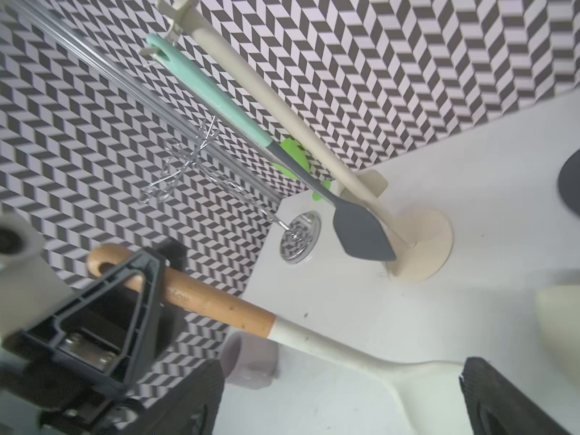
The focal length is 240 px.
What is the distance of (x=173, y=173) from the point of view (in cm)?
78.0

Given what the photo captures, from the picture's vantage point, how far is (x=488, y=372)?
0.217 ft

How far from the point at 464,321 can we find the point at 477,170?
0.234m

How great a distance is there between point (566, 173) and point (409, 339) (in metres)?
0.292

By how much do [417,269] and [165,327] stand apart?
1.123 feet

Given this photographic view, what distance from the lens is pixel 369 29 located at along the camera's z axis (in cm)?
39.3

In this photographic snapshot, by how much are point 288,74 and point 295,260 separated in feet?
1.296

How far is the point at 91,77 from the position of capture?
0.673 metres

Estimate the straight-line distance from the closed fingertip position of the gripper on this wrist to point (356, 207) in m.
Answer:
0.224

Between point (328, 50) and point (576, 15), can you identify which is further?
point (328, 50)

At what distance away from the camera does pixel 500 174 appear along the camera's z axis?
339mm

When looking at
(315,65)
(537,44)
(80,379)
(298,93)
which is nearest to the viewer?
(80,379)

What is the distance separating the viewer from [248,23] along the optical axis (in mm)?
468

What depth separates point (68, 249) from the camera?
0.619 m

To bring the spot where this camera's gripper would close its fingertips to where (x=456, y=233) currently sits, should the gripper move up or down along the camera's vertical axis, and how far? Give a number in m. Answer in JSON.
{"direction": "up", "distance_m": 0.030}

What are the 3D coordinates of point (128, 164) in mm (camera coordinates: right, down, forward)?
(-416, -129, 705)

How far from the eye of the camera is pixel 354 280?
1.477ft

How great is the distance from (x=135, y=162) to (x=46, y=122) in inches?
6.53

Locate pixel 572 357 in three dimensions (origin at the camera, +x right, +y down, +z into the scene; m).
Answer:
(0.272, 0.127, 0.196)

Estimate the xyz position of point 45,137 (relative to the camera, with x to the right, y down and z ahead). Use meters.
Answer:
(-0.524, -0.162, 0.612)

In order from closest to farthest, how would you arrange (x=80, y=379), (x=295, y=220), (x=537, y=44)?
(x=80, y=379)
(x=537, y=44)
(x=295, y=220)

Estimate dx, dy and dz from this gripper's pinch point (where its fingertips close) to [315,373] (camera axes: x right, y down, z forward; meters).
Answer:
(0.033, 0.203, 0.325)

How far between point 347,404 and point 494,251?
29.6 cm

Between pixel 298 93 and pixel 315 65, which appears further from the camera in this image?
pixel 298 93

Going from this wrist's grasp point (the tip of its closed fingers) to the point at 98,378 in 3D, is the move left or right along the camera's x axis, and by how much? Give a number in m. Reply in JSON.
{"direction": "left", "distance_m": 0.132}

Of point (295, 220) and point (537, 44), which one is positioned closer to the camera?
point (537, 44)

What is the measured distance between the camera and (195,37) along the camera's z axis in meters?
0.206
